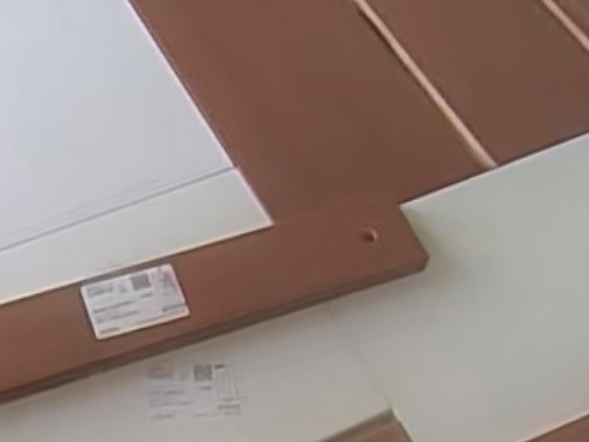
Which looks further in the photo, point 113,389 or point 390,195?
point 390,195

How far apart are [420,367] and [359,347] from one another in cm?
4.1

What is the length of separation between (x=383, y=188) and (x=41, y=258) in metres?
0.245

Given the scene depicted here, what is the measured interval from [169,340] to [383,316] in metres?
0.144

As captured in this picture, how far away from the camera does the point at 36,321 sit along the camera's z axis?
61.2 centimetres

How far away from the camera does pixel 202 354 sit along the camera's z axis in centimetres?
62.8

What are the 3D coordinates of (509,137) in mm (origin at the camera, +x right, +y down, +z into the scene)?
(198, -77, 955)

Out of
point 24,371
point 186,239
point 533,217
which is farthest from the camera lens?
point 533,217

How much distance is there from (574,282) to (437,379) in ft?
0.448

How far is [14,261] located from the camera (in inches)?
25.32

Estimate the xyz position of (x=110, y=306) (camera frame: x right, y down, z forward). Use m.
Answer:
(-0.116, 0.054, 0.621)

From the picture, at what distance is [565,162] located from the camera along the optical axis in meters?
0.765

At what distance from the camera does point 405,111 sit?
2.551ft

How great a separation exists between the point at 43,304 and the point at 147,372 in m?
0.079

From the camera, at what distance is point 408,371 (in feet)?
2.117

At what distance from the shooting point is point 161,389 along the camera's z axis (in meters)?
0.612

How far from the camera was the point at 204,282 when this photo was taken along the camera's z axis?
0.646 m

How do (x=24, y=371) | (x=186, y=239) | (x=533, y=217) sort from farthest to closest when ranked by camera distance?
1. (x=533, y=217)
2. (x=186, y=239)
3. (x=24, y=371)

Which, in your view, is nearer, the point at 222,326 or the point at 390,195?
the point at 222,326

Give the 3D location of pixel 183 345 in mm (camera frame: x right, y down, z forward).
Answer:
(-70, 79, 626)

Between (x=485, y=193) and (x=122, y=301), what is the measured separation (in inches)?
11.13

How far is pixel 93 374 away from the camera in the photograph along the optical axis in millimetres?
606

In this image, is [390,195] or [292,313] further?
[390,195]
